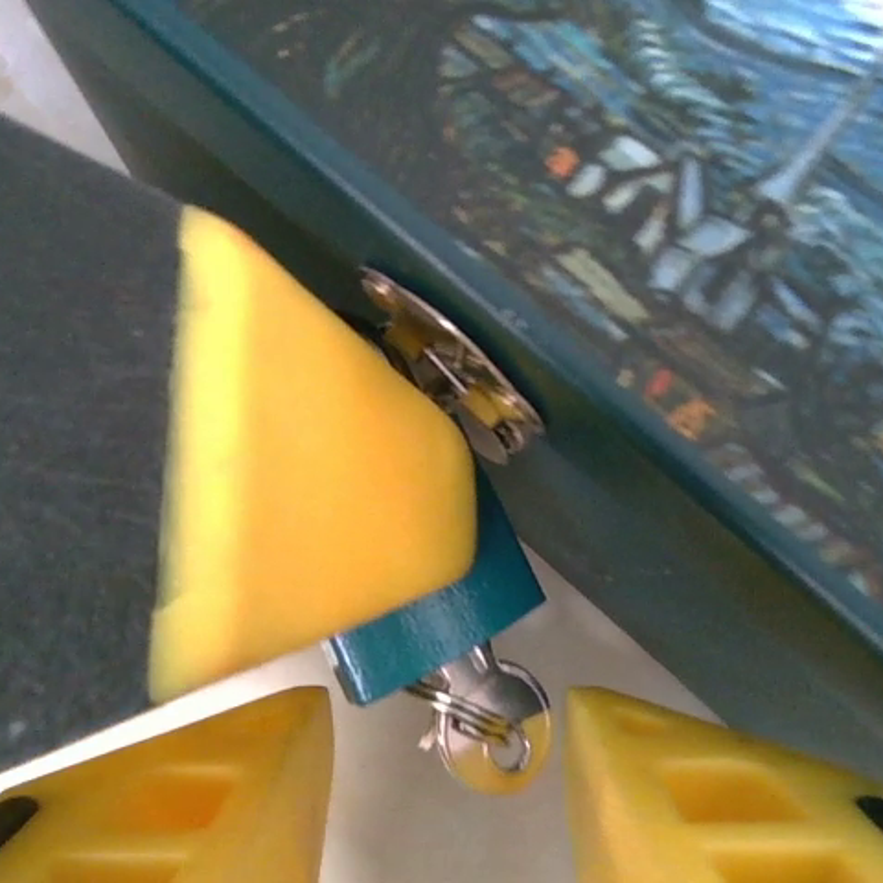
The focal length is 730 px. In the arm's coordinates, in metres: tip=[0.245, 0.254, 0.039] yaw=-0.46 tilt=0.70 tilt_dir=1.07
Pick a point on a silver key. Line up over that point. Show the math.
Silver key: at (493, 709)
Spot straight below the gripper: (448, 722)
Error right in the image ≈ 0.005 m
Error up in the image ≈ 0.001 m
Image right, in the arm's axes = (cos(yaw), sin(yaw)) = (cos(-0.46), sin(-0.46)) = (0.896, -0.444)
Image up, in the arm's axes = (-sin(yaw), cos(yaw)) = (0.444, 0.896)
Move = error right × image right + error up × image up = 0.005 × (0.896, -0.444) + 0.001 × (0.444, 0.896) = (0.005, -0.001) m
Goal = tip + move = (0.245, 0.254) + (0.005, -0.001) = (0.250, 0.253) m
Length of the move = √(0.005² + (-0.001)²) = 0.005 m
Lined up already (within 0.02 m)? 0.005 < 0.02, so yes
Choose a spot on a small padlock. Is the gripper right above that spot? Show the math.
Small padlock: at (447, 622)
Spot straight below the gripper: (448, 722)
Error right in the image ≈ 0.000 m
Error up in the image ≈ 0.012 m
Image right, in the arm's axes = (cos(yaw), sin(yaw)) = (cos(-0.46), sin(-0.46)) = (0.896, -0.444)
Image up, in the arm's axes = (-sin(yaw), cos(yaw)) = (0.444, 0.896)
Move = error right × image right + error up × image up = 0.000 × (0.896, -0.444) + 0.012 × (0.444, 0.896) = (0.005, 0.011) m
Goal = tip + move = (0.245, 0.254) + (0.005, 0.011) = (0.250, 0.265) m
Length of the move = √(0.005² + 0.011²) = 0.012 m
Lined up (within 0.02 m)? 0.012 < 0.02, so yes
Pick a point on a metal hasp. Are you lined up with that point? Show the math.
Metal hasp: at (440, 368)
Spot straight below the gripper: (448, 722)
Error right in the image ≈ -0.002 m
Error up in the image ≈ 0.037 m
Image right, in the arm's axes = (cos(yaw), sin(yaw)) = (cos(-0.46), sin(-0.46)) = (0.896, -0.444)
Image up, in the arm's axes = (-sin(yaw), cos(yaw)) = (0.444, 0.896)
Move = error right × image right + error up × image up = -0.002 × (0.896, -0.444) + 0.037 × (0.444, 0.896) = (0.015, 0.034) m
Goal = tip + move = (0.245, 0.254) + (0.015, 0.034) = (0.260, 0.288) m
Length of the move = √(0.015² + 0.034²) = 0.037 m
Lined up (within 0.02 m)? 0.037 ≥ 0.02, so no
